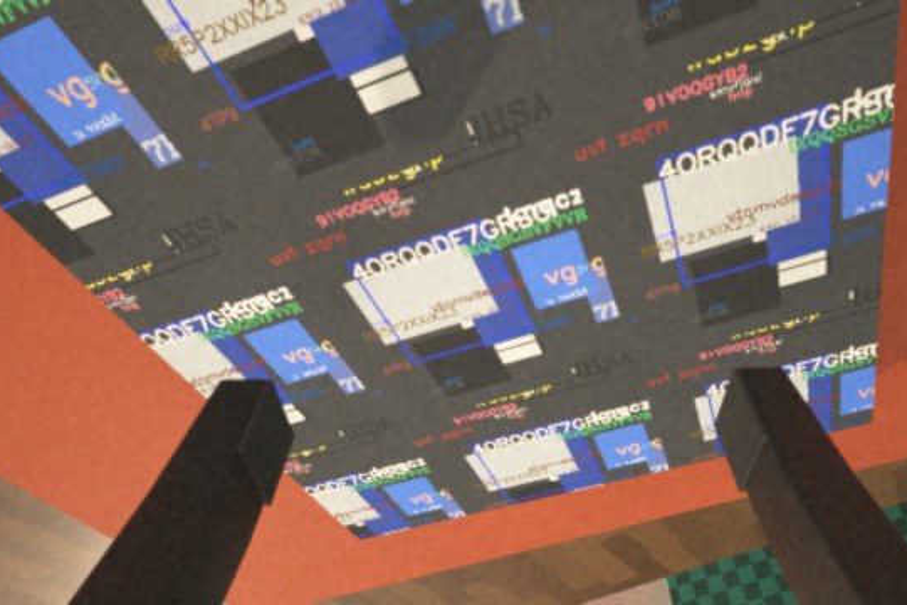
How far ahead of the fingertips, along the approach axis, is the spot at pixel x=865, y=88? Answer: 1.0 in.
Is the tool tip left of the spot at pixel x=618, y=99? Answer: Yes.
Along the line the hand is pointing, how far ahead of the fingertips does the book lie? Answer: 1.0 in.
Test item: indicate whether the spot at pixel x=865, y=88 is located left or right of the gripper. Answer: Right.
Sideways, where's the book compared to the fingertips? Answer: Left 0.3 in.
